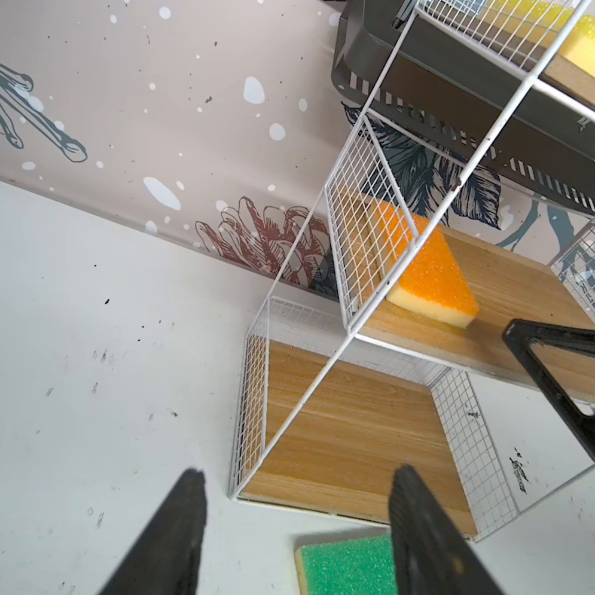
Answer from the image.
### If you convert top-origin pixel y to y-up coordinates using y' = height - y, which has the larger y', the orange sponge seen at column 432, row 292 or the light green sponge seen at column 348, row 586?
the orange sponge

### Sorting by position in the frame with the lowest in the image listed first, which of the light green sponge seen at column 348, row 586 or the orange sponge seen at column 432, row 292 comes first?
the light green sponge

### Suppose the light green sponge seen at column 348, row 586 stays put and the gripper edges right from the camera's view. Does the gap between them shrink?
yes

